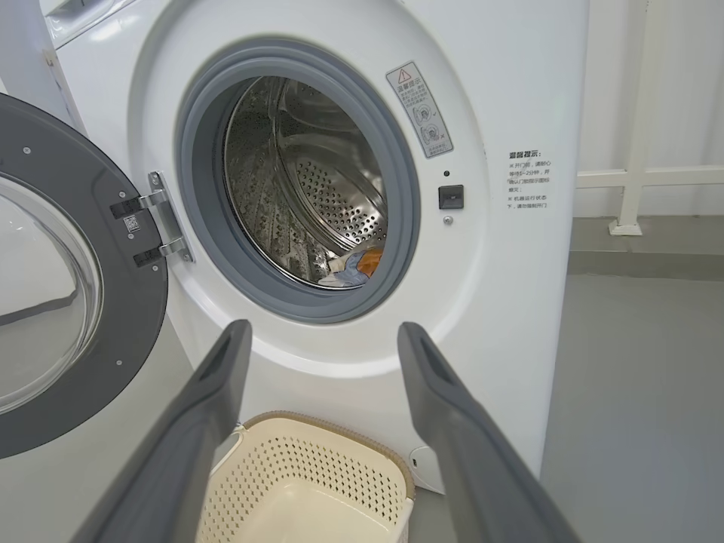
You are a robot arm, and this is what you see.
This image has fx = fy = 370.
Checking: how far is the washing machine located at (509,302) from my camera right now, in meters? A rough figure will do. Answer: 0.35m.
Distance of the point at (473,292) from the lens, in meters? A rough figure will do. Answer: 0.36m.
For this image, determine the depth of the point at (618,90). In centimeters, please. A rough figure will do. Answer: 88cm.
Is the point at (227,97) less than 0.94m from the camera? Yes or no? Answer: Yes.
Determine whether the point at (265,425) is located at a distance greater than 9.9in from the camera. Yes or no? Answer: Yes.
